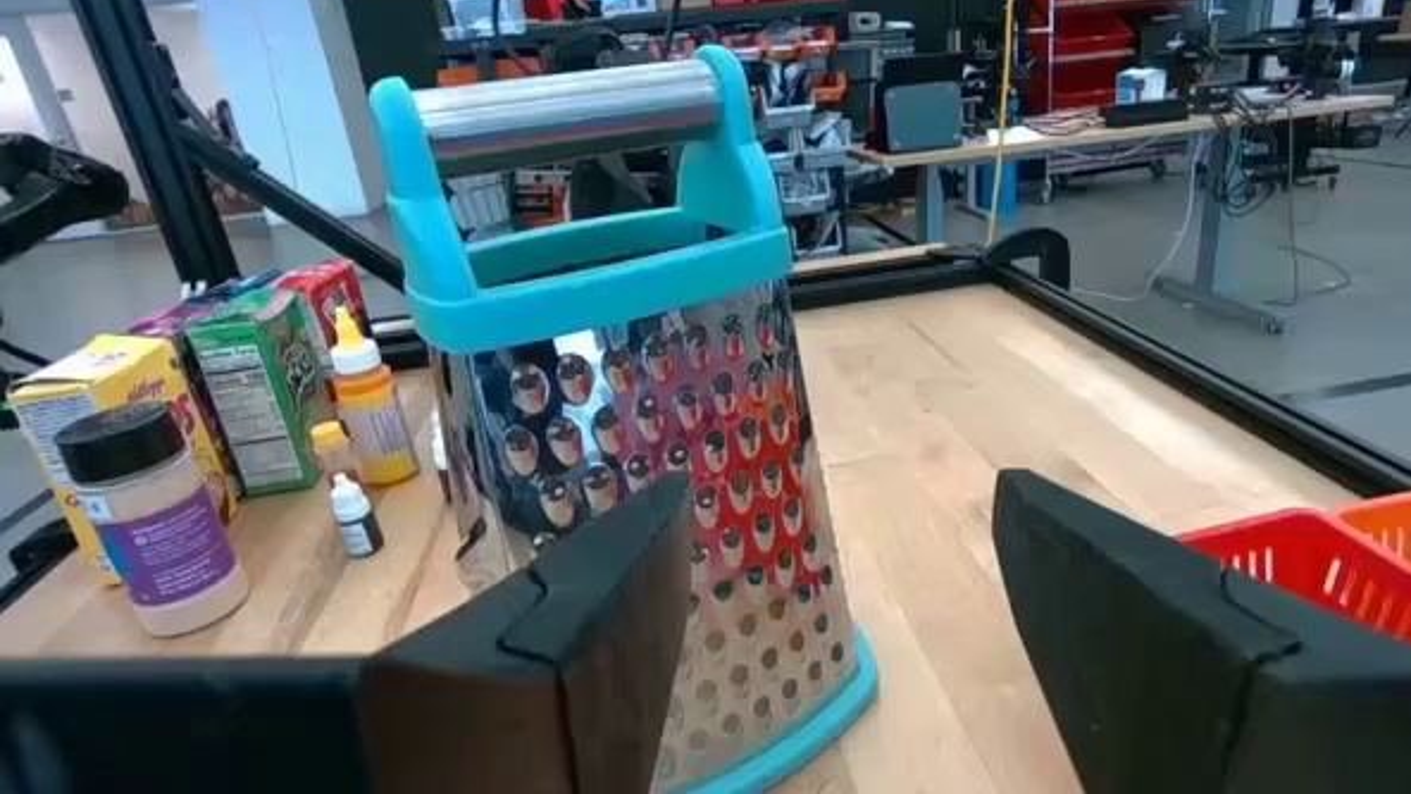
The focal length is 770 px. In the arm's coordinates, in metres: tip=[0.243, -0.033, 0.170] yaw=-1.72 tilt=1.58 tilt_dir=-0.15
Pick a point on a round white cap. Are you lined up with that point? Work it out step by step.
Round white cap: pixel (351, 506)
Spot straight below the gripper: below the picture
Error right in the picture ≈ -0.260 m
Error up in the picture ≈ 0.276 m
Picture right, in the arm's axes = (cos(yaw), sin(yaw)) = (cos(-1.72), sin(-1.72)) = (-0.149, -0.989)
Picture up, in the arm's axes = (-sin(yaw), cos(yaw)) = (0.989, -0.149)
Move = error right × picture right + error up × picture up = -0.260 × (-0.149, -0.989) + 0.276 × (0.989, -0.149) = (0.312, 0.216) m
Goal = tip + move = (0.243, -0.033) + (0.312, 0.216) = (0.555, 0.183) m
Length of the move = √(0.312² + 0.216²) = 0.379 m
Lined up (within 0.02 m)? 0.379 ≥ 0.02, so no
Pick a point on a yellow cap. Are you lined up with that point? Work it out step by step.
Yellow cap: pixel (330, 437)
Spot straight below the gripper: below the picture
Error right in the picture ≈ -0.280 m
Error up in the picture ≈ 0.307 m
Picture right, in the arm's axes = (cos(yaw), sin(yaw)) = (cos(-1.72), sin(-1.72)) = (-0.149, -0.989)
Picture up, in the arm's axes = (-sin(yaw), cos(yaw)) = (0.989, -0.149)
Move = error right × picture right + error up × picture up = -0.280 × (-0.149, -0.989) + 0.307 × (0.989, -0.149) = (0.345, 0.231) m
Goal = tip + move = (0.243, -0.033) + (0.345, 0.231) = (0.588, 0.198) m
Length of the move = √(0.345² + 0.231²) = 0.415 m
Lined up (within 0.02 m)? 0.415 ≥ 0.02, so no
